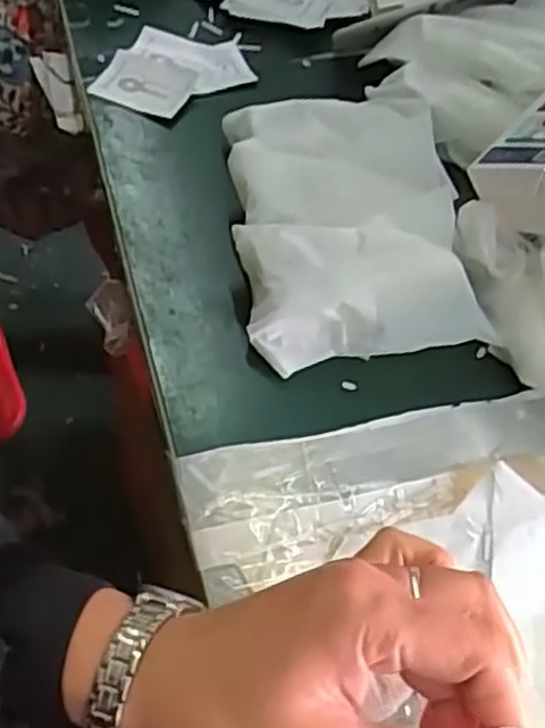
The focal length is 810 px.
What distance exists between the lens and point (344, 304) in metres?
0.412

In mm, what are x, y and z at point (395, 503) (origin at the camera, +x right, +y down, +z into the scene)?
(57, 65, 379)

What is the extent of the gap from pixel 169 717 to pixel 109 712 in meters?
0.022

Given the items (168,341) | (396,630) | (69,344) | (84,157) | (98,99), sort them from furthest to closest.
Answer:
(69,344)
(84,157)
(98,99)
(168,341)
(396,630)

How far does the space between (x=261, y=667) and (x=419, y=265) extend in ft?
0.821

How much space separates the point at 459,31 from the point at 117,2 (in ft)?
0.854

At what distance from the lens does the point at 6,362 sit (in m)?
1.207

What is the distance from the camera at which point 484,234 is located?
44.7cm

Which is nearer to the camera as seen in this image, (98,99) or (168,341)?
(168,341)

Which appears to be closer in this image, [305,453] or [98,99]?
[305,453]

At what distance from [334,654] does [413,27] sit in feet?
1.474

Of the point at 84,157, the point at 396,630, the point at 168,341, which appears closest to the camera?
the point at 396,630

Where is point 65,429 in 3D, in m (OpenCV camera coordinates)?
(-0.327, 0.104, 1.265)

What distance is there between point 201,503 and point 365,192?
0.626ft

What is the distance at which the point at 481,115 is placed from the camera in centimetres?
52.3

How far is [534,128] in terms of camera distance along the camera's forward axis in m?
0.441

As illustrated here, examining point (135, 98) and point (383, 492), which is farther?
point (135, 98)

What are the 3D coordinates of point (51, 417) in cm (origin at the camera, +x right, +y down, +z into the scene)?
(-34.8, 8.4, 126.3)

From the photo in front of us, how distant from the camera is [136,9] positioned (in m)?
0.627

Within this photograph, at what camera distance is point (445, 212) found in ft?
1.487

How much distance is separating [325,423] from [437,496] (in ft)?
0.212

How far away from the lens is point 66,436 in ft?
4.169

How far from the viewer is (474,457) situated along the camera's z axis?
39.9cm
